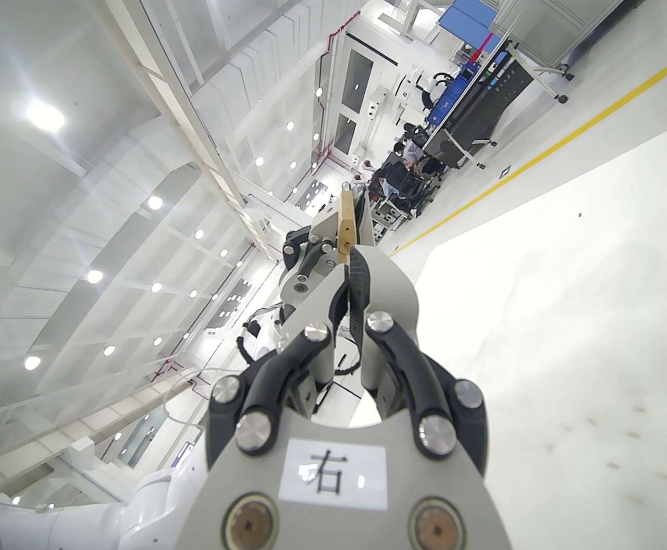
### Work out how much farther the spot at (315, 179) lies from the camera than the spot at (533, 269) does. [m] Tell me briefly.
Something like 7.366 meters.

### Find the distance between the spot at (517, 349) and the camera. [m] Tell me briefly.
0.288 meters from the camera.

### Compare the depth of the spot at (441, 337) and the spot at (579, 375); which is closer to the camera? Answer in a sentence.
The spot at (579, 375) is closest.

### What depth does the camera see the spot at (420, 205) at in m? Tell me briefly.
5.099 meters.

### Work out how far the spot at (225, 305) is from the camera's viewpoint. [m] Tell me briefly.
Looks like 7.239 meters.

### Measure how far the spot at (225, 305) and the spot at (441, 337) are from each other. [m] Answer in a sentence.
It's about 7.649 meters.

